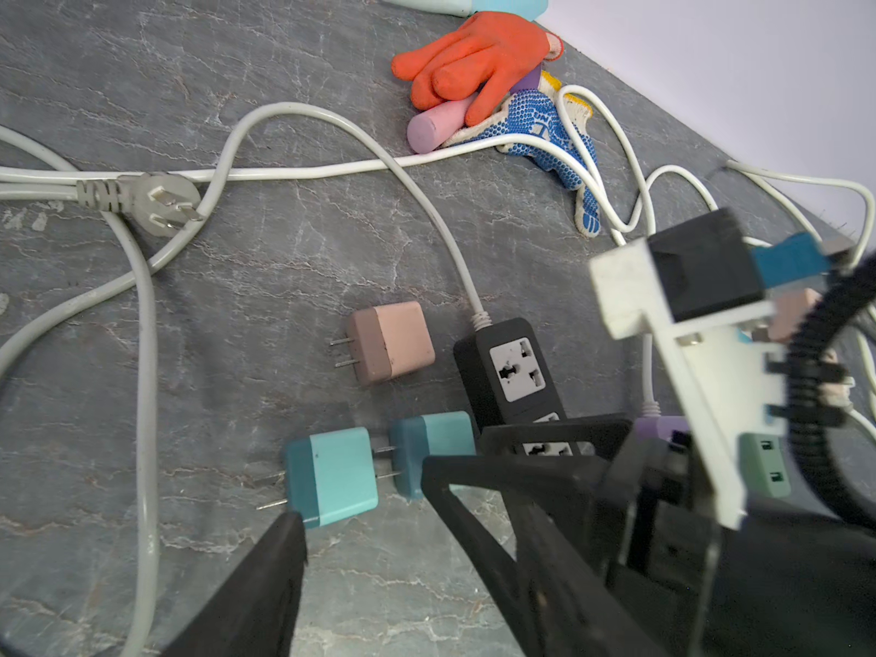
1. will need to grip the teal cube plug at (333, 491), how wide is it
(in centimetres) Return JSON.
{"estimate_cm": 4.5}
